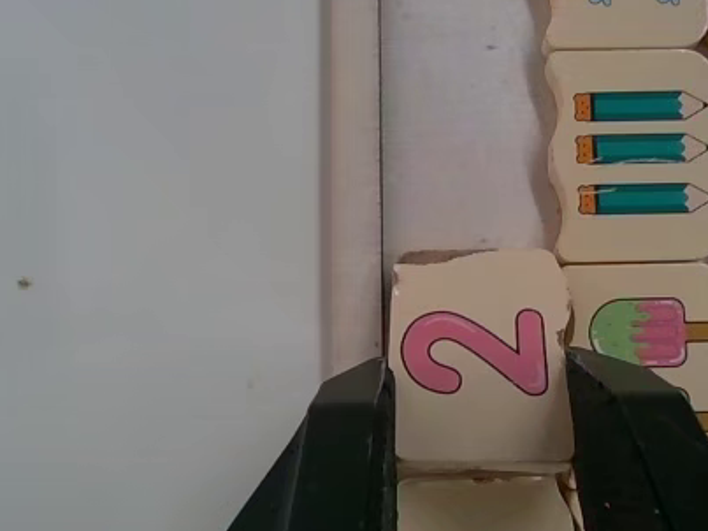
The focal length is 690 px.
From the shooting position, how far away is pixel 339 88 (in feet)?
0.394

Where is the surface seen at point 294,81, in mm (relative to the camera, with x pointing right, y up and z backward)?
(-10, 31, -122)

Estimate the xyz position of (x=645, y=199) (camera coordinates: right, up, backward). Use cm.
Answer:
(4.7, 1.1, -11.0)

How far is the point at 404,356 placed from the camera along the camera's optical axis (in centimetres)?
9.8

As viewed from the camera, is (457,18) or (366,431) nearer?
(366,431)

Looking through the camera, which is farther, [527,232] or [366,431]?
[527,232]

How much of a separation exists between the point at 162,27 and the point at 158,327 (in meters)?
0.053

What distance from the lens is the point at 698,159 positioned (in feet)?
0.361

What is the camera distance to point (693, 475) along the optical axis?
0.213 ft

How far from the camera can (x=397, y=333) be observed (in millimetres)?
99

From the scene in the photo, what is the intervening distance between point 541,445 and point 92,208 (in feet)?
0.273

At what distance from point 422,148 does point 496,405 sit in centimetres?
4.6

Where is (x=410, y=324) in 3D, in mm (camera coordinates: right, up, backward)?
(8, -8, -99)

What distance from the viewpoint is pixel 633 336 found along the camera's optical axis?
4.20 inches

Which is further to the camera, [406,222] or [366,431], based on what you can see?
[406,222]

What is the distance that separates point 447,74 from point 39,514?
9.9 centimetres

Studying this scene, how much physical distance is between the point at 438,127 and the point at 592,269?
0.035m

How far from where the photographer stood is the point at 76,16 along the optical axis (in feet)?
0.420

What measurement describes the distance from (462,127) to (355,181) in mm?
20

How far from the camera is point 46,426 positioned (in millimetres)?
117

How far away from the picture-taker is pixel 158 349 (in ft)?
0.385
